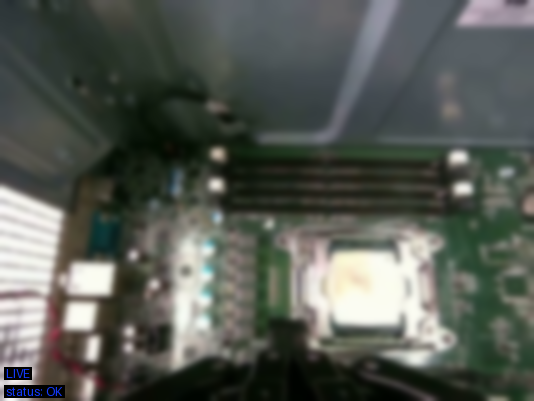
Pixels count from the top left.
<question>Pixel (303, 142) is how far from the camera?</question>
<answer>The depth is 222 mm.</answer>
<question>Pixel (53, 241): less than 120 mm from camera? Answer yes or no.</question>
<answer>no</answer>
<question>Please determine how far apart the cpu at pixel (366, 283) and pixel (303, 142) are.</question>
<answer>My estimate is 99 mm.</answer>
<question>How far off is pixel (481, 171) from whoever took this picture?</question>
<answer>Looks like 216 mm.</answer>
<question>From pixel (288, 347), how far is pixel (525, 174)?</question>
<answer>I'd say 202 mm.</answer>
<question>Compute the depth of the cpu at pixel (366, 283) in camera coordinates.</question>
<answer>189 mm.</answer>
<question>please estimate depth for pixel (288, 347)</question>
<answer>Looks like 120 mm.</answer>
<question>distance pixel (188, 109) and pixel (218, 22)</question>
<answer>Just about 63 mm.</answer>
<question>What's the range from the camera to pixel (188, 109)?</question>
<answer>Depth: 183 mm.</answer>
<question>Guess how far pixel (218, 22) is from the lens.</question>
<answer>That's 128 mm.</answer>
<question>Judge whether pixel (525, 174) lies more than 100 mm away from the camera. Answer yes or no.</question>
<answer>yes</answer>
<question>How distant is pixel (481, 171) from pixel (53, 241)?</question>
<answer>257 mm or so.</answer>
